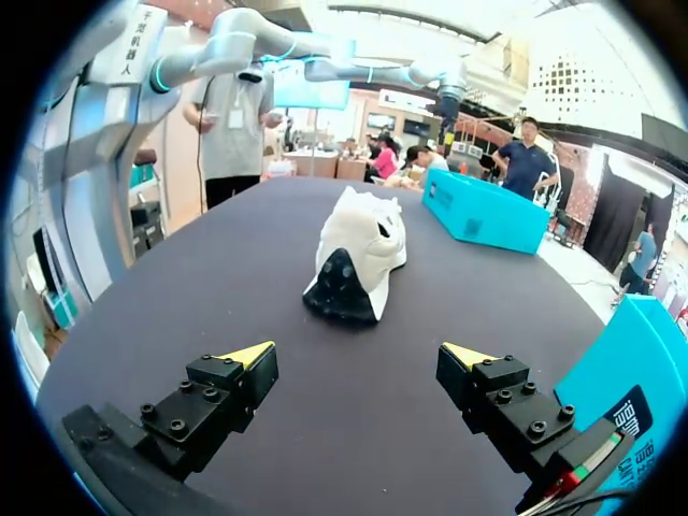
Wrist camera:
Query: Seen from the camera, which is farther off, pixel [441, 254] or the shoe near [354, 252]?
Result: pixel [441, 254]
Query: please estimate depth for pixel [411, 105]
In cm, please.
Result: 522.1 cm
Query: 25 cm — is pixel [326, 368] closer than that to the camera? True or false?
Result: true
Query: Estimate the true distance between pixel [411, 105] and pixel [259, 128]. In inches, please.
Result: 238.3 in
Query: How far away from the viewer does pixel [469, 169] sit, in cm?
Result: 455.7 cm
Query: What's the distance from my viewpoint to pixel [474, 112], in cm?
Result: 473.3 cm
